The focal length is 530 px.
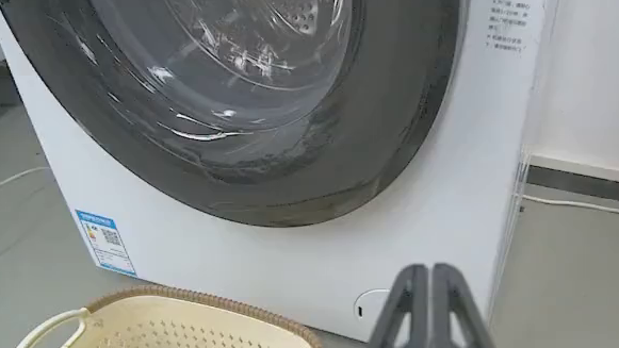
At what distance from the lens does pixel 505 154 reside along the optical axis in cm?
46.0

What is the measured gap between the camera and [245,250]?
693mm

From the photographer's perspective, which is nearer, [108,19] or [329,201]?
[329,201]

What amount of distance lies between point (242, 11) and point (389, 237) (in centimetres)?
27.3

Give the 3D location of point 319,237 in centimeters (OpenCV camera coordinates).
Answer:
(1.1, 7.4, 62.1)

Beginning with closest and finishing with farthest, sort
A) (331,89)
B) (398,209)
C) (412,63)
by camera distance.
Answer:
(412,63), (331,89), (398,209)

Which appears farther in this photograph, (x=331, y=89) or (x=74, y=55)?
(x=74, y=55)

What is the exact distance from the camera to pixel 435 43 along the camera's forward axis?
40.1 cm

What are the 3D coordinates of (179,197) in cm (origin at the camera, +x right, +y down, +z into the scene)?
(-14.3, 2.8, 63.1)

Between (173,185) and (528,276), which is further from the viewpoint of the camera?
(528,276)

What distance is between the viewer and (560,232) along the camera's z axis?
90.6 centimetres

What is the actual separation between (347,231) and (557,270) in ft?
1.46

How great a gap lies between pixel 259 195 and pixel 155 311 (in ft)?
0.69

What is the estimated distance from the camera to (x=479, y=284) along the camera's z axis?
1.789 ft

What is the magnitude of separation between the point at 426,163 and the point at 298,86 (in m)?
0.16

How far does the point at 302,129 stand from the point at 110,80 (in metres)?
0.22

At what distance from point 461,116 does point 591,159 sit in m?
0.64

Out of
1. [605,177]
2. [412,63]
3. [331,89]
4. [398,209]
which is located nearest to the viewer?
[412,63]

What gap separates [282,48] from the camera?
563 mm

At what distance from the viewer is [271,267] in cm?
69.1

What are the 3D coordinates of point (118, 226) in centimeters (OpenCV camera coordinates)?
(-26.0, 7.6, 78.9)

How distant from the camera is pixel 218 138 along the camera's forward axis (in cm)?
58.8

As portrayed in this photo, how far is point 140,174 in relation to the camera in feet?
2.12
